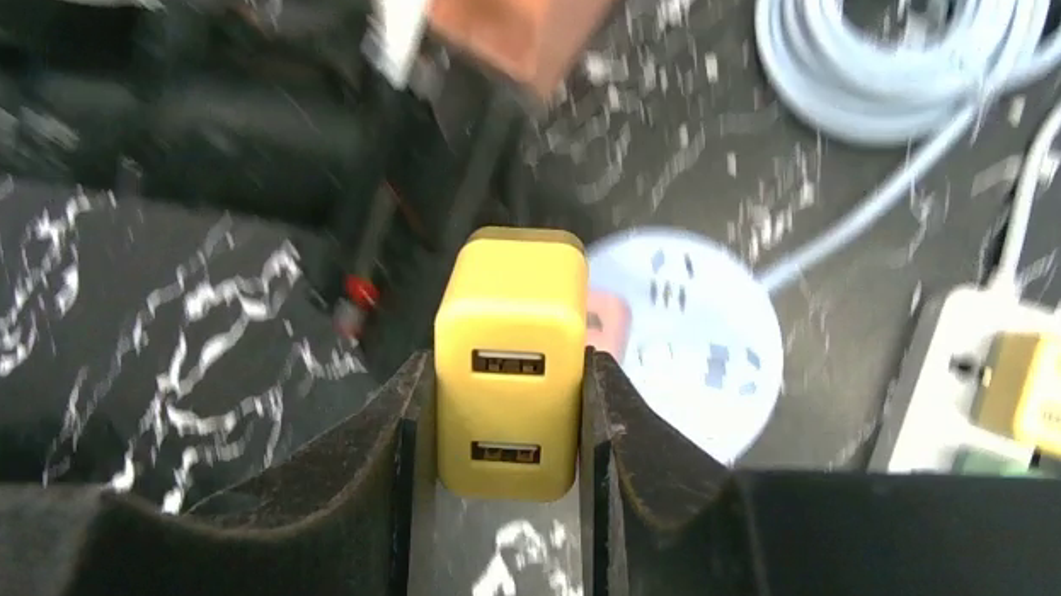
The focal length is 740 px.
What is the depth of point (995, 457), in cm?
28.7
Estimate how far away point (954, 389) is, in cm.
29.8
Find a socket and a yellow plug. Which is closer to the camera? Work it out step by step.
Socket: at (929, 431), depth ≈ 29.9 cm
Yellow plug: at (511, 305), depth ≈ 12.4 cm
Depths: 12.4 < 29.9
Closer to the camera: yellow plug
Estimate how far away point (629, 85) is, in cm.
36.7
